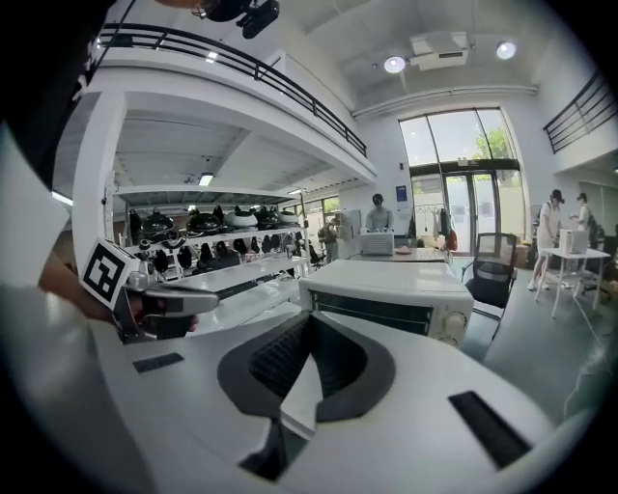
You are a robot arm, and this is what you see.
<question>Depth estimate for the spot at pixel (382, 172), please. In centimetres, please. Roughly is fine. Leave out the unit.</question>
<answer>411</answer>
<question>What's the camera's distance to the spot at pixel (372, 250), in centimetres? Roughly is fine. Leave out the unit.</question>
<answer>180</answer>
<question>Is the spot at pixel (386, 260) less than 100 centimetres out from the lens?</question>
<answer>no</answer>
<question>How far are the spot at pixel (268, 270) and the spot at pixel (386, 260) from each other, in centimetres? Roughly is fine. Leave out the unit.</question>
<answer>132</answer>
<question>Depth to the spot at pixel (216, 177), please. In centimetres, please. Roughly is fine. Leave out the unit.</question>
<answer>261</answer>
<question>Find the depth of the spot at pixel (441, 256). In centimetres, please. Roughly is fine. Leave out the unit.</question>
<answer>142</answer>
